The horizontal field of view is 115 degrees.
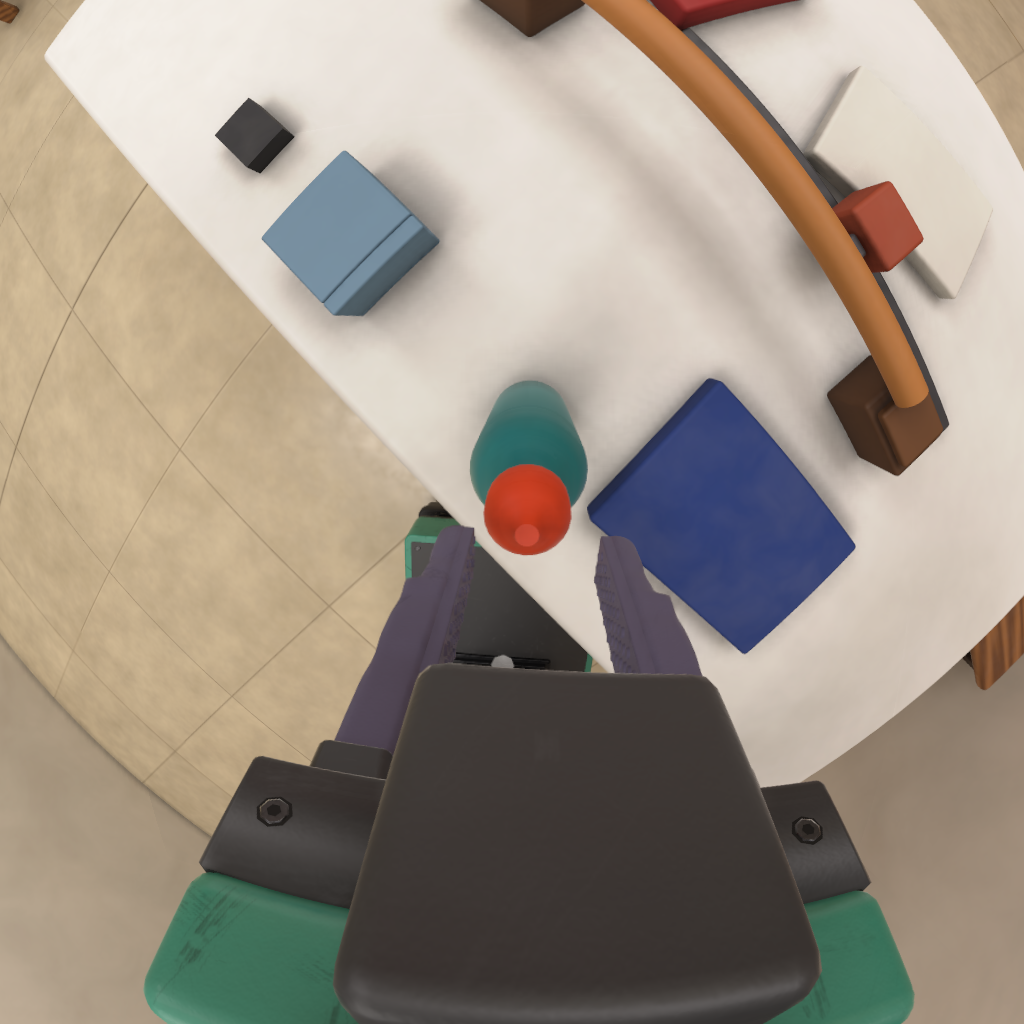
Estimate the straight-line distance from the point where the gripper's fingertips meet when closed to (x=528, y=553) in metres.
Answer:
0.017

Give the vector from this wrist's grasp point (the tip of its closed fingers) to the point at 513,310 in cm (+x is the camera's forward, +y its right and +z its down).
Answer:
(17.5, -0.7, -15.7)

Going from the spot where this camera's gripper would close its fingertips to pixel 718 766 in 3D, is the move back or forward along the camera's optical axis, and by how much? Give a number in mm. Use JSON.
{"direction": "back", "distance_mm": 131}

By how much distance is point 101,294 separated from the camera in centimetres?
100.6

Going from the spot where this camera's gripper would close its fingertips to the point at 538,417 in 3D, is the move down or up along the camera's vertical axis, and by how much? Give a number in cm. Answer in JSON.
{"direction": "up", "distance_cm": 5.6}

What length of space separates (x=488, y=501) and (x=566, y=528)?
0.098ft

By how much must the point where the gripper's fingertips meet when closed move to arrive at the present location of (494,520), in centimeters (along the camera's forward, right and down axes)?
(1.0, -1.4, -1.1)

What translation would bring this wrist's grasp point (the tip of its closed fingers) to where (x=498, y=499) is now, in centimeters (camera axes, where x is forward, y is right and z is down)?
(1.0, -1.3, -1.8)

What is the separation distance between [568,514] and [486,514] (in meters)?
0.029

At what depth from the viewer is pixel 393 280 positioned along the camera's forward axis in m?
0.325

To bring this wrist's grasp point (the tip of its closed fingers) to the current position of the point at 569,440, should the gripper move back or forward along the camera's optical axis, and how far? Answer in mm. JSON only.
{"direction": "forward", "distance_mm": 57}

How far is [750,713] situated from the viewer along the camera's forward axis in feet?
1.535

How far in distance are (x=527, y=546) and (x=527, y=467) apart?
30mm

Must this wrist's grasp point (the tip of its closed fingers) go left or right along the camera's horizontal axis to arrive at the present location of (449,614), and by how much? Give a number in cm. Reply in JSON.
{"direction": "left", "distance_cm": 2.2}

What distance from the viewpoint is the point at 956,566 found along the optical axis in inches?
15.76

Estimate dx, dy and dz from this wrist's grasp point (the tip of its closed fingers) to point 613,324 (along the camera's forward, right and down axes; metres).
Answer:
(0.176, 0.065, -0.148)

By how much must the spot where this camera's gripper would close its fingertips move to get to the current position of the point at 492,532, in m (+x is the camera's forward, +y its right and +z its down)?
(0.015, -0.015, -0.007)

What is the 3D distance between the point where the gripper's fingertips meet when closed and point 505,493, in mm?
24

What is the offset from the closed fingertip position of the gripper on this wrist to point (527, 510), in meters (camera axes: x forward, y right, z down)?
(0.004, -0.003, -0.014)

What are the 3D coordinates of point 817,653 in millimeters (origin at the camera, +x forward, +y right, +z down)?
(439, 310, 144)
